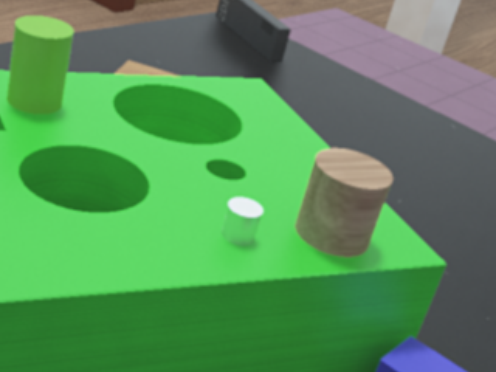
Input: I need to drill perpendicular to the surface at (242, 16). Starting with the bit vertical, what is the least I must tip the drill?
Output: approximately 90 deg
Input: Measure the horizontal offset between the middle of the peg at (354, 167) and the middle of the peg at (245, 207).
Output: approximately 3 cm
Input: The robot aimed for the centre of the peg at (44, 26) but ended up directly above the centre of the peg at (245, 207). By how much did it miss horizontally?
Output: approximately 10 cm
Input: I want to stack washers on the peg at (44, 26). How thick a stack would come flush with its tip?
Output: approximately 3 cm
